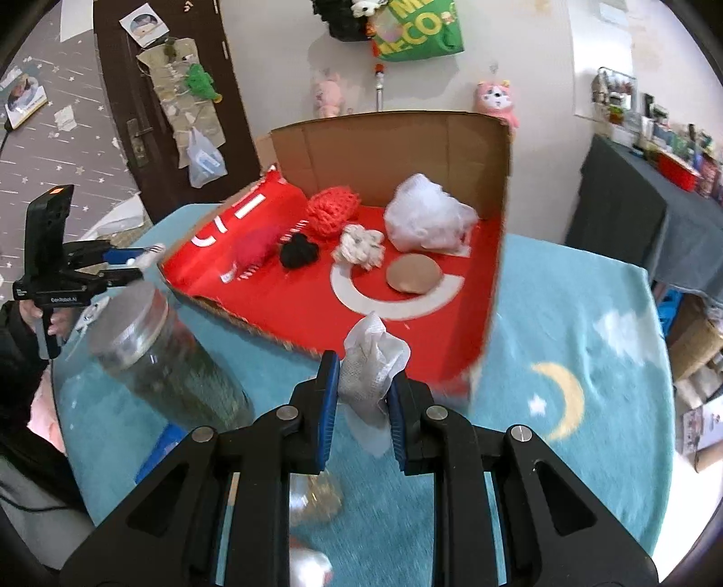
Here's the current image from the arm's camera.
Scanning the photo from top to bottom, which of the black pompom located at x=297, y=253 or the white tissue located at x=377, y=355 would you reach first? the black pompom
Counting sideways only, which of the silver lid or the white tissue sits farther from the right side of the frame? the silver lid
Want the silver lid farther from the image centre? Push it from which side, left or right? right
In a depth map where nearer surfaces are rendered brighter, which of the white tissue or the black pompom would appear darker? the black pompom
